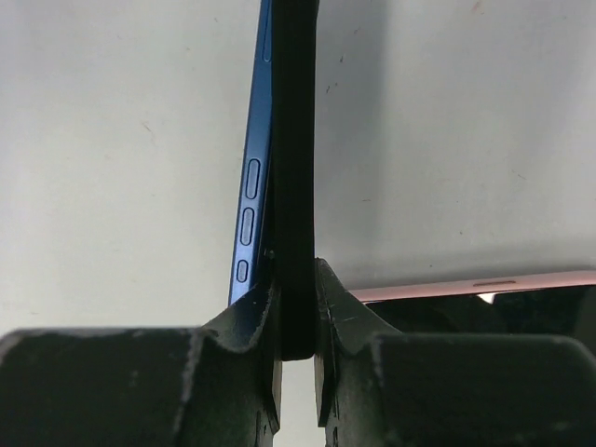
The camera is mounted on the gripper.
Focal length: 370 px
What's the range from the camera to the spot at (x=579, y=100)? 164 millimetres
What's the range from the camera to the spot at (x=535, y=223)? 180 millimetres
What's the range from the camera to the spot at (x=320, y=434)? 245 millimetres
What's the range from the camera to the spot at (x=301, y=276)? 116 millimetres
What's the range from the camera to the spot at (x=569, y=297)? 172 millimetres
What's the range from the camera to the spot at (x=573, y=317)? 173 millimetres
